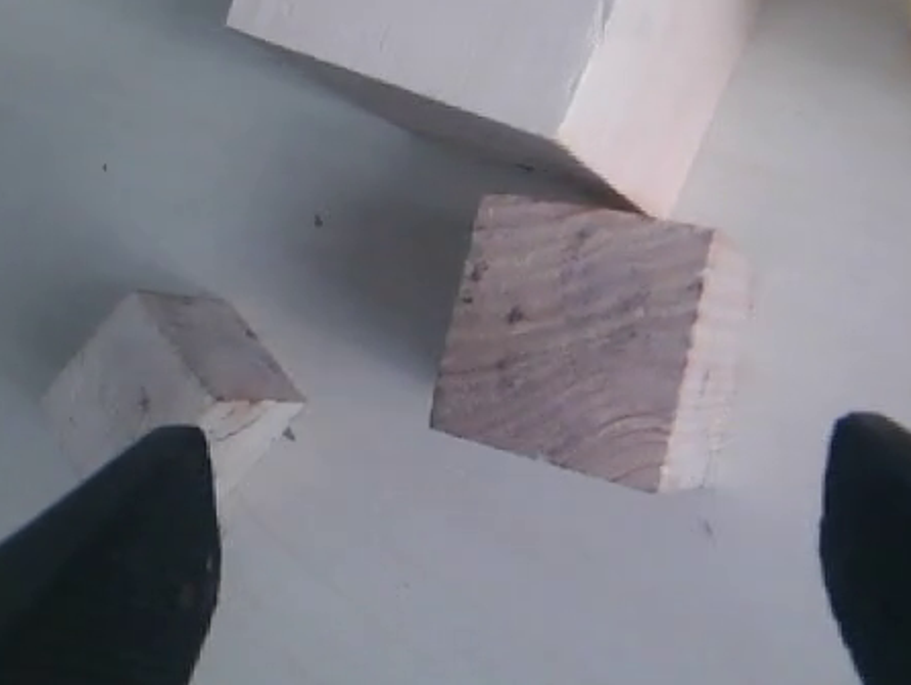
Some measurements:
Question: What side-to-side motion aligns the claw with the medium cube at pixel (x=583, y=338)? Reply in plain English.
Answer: The lateral offset of the medium cube at pixel (x=583, y=338) from the gripper fingertips is 1.4 cm right.

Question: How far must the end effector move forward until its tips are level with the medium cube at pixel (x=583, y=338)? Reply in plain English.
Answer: Along the tool axis, the medium cube at pixel (x=583, y=338) sits beyond the tool tip by 7.0 cm.

